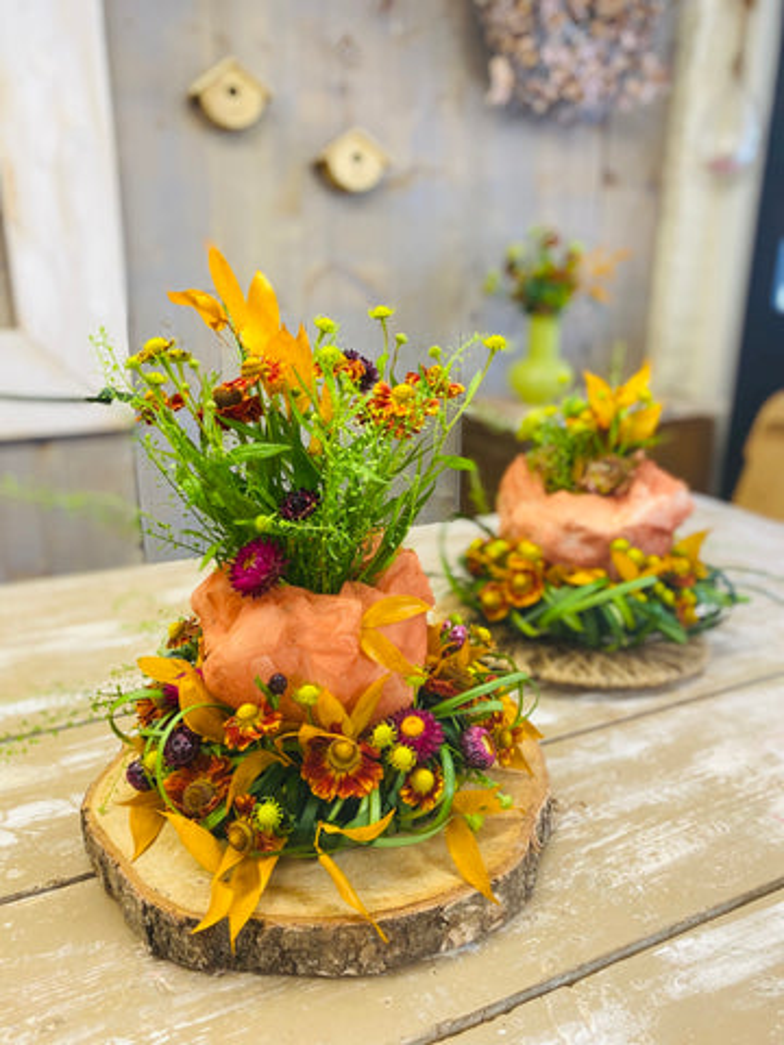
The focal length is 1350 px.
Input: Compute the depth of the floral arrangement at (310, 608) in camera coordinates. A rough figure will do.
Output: 0.86 meters
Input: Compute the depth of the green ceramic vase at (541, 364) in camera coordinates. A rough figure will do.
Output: 2.35 meters
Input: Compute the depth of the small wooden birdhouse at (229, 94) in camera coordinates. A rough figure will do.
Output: 2.05 meters
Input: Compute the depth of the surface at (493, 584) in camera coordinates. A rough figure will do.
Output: 1.18 meters
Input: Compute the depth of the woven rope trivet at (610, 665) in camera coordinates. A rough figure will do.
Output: 1.15 meters
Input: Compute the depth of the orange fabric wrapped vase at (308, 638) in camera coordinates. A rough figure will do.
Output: 0.85 meters
